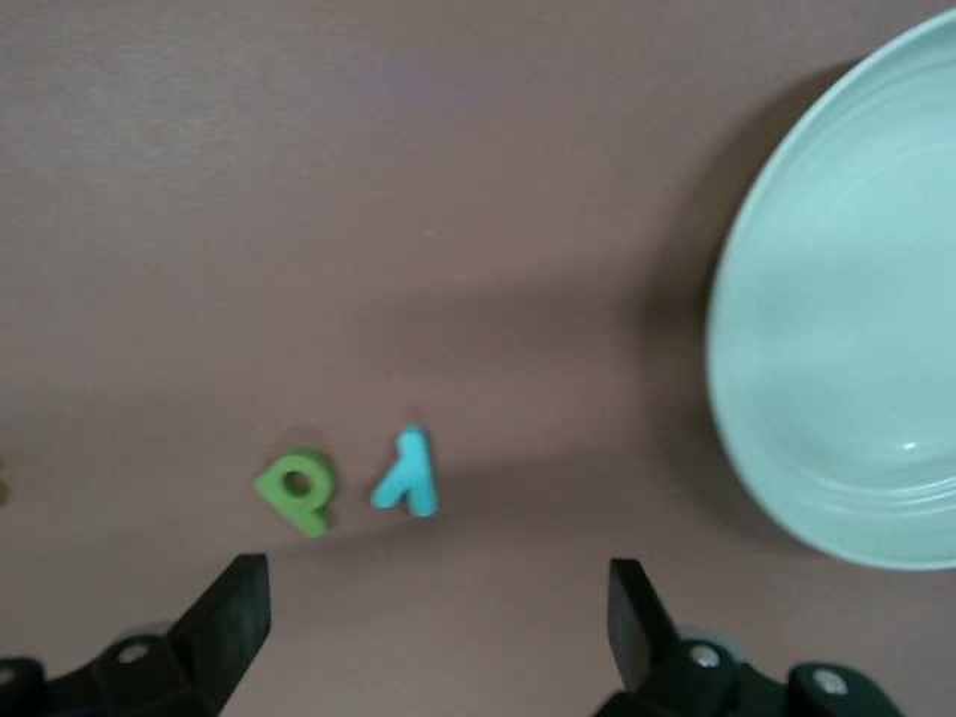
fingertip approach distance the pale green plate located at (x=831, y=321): 58 millimetres
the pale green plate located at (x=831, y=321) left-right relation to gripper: right
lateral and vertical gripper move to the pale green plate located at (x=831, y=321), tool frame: right: 142 millimetres, up: 68 millimetres
